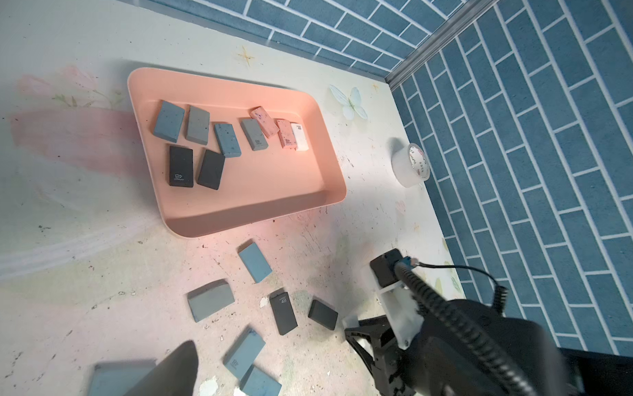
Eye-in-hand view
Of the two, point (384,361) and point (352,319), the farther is point (352,319).
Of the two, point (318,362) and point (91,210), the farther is point (318,362).
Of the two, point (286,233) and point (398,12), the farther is point (398,12).
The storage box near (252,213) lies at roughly 12.6 in from the camera.
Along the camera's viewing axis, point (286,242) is 13.3 in out.
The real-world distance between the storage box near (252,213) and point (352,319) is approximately 8.9 in.
